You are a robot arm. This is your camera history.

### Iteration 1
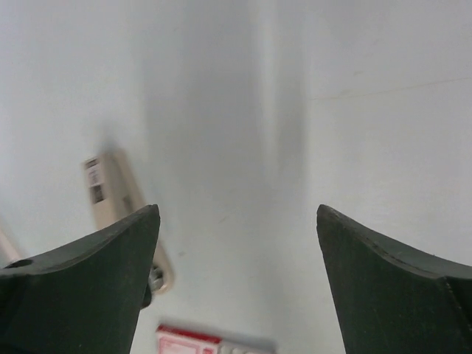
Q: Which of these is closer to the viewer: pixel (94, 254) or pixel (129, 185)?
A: pixel (94, 254)
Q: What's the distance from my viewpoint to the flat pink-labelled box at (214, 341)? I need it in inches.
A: 11.4
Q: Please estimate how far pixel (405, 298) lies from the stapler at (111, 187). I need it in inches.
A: 9.7

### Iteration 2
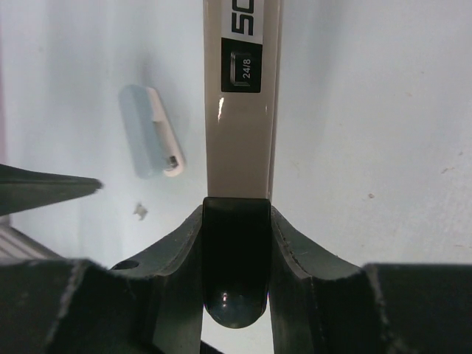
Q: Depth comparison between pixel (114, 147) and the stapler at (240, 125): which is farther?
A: pixel (114, 147)
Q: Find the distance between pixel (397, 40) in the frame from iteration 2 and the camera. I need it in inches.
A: 8.8
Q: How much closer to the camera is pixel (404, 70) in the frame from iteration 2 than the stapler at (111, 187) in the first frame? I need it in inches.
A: 1.4

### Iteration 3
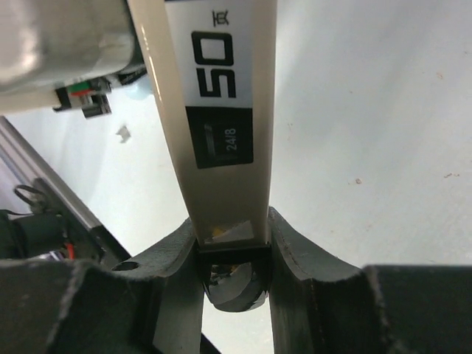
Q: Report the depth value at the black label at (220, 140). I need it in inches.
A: 3.1
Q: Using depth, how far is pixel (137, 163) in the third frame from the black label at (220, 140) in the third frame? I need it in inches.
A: 12.0
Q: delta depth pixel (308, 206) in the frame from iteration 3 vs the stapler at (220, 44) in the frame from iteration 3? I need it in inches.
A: 7.3

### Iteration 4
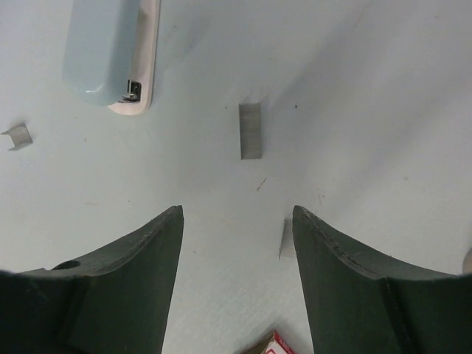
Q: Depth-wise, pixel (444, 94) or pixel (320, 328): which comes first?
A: pixel (320, 328)
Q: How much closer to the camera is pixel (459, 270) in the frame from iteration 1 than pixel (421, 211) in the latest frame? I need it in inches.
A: 4.6

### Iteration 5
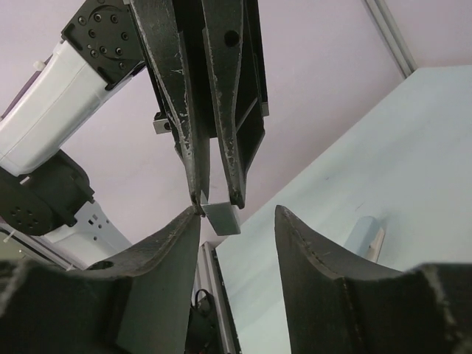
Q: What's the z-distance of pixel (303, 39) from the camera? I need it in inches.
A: 27.0

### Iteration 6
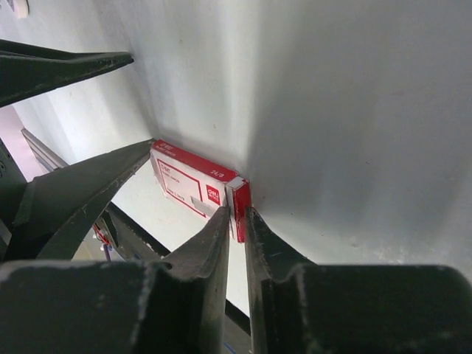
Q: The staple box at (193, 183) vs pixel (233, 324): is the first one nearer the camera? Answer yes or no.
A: yes
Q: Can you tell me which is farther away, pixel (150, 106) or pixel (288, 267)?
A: pixel (150, 106)
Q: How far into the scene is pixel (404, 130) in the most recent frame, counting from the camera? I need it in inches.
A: 3.1
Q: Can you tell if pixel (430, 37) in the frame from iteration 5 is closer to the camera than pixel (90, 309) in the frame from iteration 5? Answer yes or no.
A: no
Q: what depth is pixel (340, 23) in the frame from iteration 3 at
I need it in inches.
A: 8.5
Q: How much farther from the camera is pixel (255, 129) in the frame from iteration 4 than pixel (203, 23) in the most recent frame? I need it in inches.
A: 3.1
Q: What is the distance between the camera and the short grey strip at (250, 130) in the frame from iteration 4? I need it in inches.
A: 7.6
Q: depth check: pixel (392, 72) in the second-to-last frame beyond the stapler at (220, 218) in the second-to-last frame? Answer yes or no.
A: yes
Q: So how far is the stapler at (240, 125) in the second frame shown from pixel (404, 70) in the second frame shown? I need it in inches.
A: 6.9
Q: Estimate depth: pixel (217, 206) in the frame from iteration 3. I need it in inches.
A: 3.8
